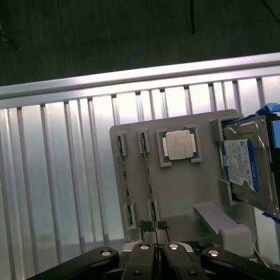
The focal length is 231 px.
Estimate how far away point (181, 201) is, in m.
0.363
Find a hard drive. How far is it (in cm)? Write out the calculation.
Position in the image: (245, 170)
Edge pixels: (254, 115), (263, 211)
Size in the image = √((263 - 254)² + (211 - 115)²) = 96 px
Actual size ≈ 10.3 cm
Depth = focal length × actual size / size in the image = 231 × 10.3 / 96 = 24.8 cm
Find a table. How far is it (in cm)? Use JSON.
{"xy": [27, 192], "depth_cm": 37.6}
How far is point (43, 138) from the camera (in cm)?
37.8
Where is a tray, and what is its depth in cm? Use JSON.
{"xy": [190, 192], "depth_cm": 36.4}
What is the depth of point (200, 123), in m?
0.367
